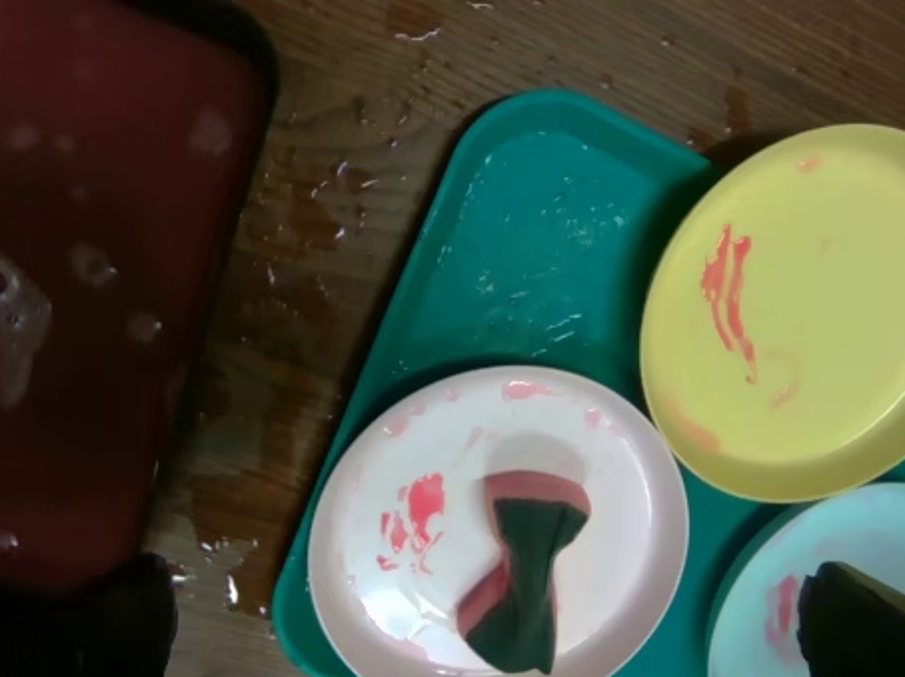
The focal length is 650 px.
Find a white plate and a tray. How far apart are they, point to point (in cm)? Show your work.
White plate: pixel (494, 420), depth ≈ 31.1 cm
Tray: pixel (570, 190), depth ≈ 30.0 cm
Difference in the image plane ≈ 11.3 cm
Depth difference = 31.1 − 30.0 = 1.1 cm
Straight-line distance = √(difference in the image plane² + depth difference²) = √(11.3² + 1.1²) = 11.4 cm
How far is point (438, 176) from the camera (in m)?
0.292
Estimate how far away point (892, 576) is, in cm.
38.5
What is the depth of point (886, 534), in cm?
37.4
